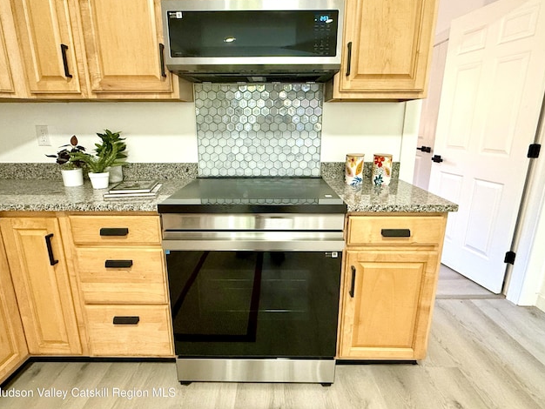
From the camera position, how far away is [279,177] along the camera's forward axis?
1.85m

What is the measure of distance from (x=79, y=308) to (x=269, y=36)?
1.53 meters

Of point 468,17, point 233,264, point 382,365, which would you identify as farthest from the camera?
point 468,17

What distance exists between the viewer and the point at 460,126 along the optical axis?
8.01 ft

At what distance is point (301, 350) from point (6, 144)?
6.86 ft

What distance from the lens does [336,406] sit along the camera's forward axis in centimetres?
138

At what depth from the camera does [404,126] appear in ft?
5.94

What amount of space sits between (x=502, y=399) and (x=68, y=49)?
2.61 meters

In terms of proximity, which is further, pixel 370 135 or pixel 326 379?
pixel 370 135

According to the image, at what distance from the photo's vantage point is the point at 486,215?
228 cm

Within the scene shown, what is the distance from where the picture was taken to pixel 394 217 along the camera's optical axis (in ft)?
4.35

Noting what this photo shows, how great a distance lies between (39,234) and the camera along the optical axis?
4.46ft

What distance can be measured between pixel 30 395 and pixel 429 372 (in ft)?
6.42

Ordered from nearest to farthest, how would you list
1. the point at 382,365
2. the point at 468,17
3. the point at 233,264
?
the point at 233,264 < the point at 382,365 < the point at 468,17

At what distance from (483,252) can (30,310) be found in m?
2.93

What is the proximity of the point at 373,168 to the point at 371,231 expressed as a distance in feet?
1.59

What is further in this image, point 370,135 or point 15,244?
point 370,135

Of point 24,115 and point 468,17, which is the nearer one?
point 24,115

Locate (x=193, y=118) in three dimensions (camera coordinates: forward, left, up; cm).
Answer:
(181, 47, 51)

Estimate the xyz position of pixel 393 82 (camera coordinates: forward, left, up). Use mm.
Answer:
(1453, -579, 587)

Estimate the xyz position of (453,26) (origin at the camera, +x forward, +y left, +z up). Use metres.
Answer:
(2.46, -1.47, 1.45)

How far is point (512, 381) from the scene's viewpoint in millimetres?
1513

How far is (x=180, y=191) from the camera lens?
1.50 m
